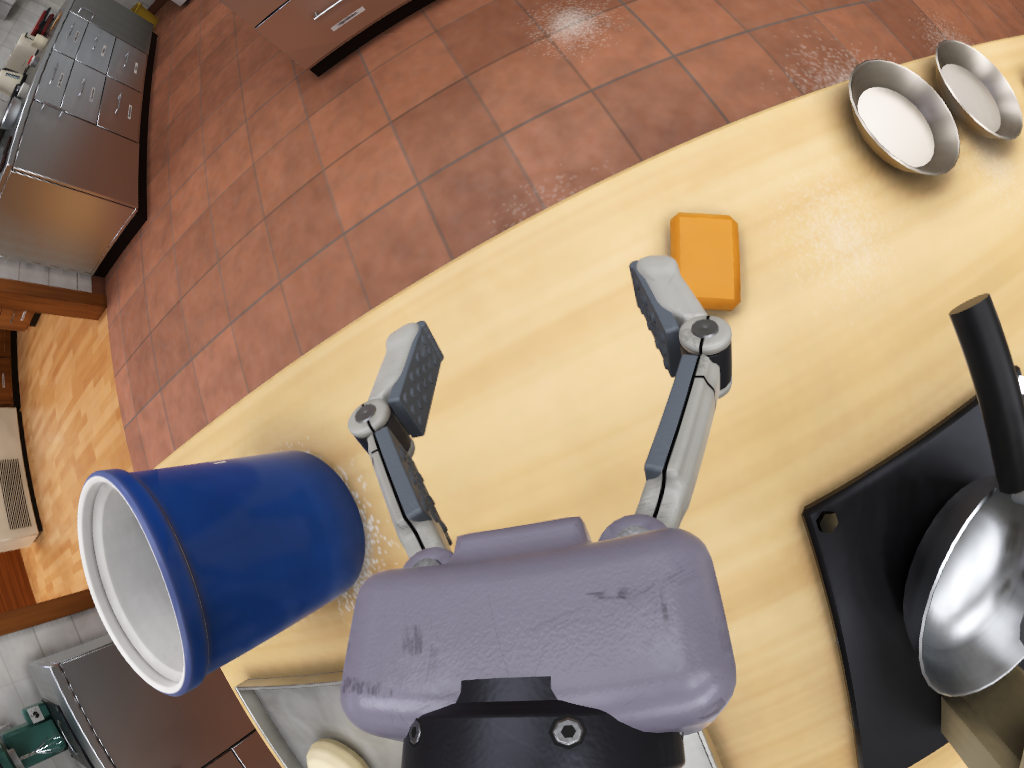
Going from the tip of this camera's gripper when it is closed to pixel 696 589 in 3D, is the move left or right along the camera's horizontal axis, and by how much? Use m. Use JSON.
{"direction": "right", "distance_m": 0.017}

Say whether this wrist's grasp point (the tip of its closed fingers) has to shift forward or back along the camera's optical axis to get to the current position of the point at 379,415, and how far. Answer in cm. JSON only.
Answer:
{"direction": "back", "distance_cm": 2.0}

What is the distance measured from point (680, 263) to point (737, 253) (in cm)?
3.5

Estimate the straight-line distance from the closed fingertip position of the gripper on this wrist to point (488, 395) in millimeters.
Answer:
149

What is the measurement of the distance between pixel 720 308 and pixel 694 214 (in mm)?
56

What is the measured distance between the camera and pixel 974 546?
0.17 meters

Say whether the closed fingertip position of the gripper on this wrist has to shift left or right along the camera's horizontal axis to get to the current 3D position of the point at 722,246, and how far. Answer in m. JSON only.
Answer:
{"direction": "right", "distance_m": 0.110}

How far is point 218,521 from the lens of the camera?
0.19 meters

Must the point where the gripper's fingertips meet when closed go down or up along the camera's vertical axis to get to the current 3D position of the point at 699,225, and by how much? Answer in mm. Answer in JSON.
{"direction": "up", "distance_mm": 73}

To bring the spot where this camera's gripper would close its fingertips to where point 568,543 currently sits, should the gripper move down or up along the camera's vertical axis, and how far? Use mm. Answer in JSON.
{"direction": "down", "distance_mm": 38}

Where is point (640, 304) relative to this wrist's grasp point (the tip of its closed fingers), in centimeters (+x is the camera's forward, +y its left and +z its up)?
(0.0, -3.2, 0.8)

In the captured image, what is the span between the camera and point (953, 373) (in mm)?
193

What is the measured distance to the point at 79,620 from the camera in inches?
43.47

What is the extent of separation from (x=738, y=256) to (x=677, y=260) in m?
0.04

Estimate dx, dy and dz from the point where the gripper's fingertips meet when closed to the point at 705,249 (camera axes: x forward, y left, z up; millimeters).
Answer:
(99, -101, 59)

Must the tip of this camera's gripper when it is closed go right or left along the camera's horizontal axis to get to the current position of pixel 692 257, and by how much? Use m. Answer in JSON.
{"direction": "right", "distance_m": 0.093}

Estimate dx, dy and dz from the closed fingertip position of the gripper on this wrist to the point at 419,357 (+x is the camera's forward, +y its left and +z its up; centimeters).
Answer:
(-0.1, 3.2, -0.8)

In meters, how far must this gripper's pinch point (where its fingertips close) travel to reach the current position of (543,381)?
0.14

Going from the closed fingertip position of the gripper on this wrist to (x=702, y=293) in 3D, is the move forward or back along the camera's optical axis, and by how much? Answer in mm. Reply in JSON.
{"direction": "forward", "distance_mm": 100}

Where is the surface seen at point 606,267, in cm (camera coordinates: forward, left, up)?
(25.6, -5.5, 6.8)
